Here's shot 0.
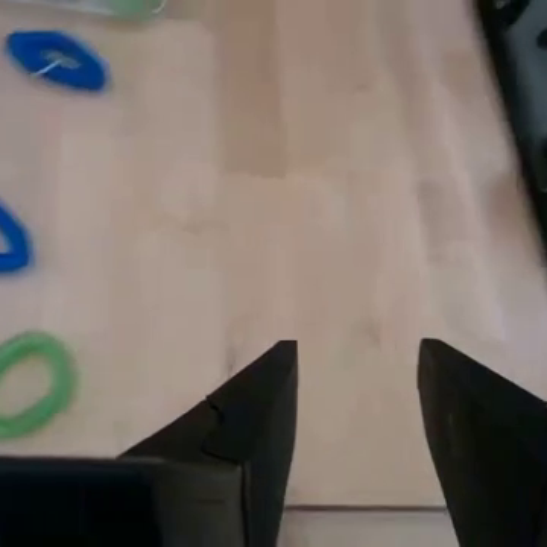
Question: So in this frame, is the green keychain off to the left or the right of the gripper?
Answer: left

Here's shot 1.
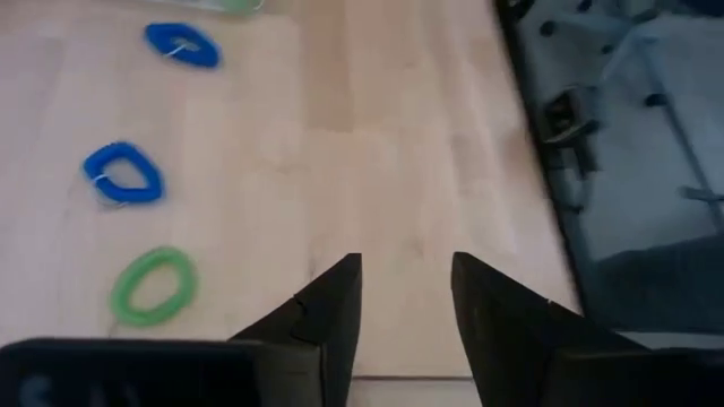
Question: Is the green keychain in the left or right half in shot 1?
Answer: left

